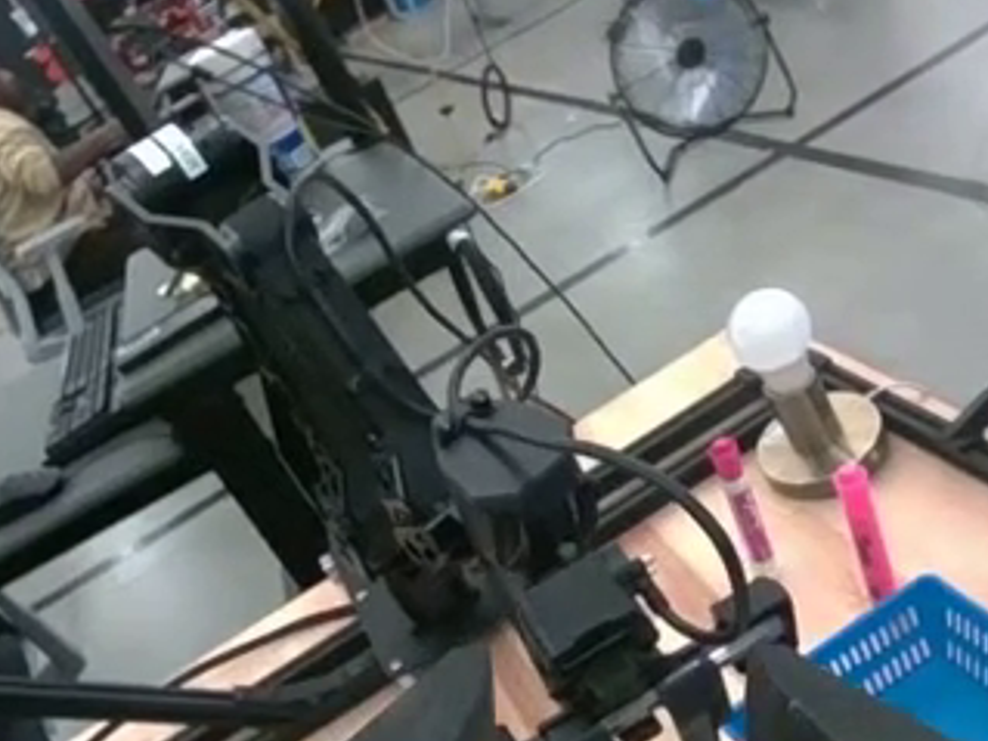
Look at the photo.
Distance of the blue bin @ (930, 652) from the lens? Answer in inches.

23.4in

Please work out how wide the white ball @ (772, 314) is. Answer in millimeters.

54mm

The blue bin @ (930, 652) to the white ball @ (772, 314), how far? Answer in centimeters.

24.8cm

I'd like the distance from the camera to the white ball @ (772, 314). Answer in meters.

0.688m

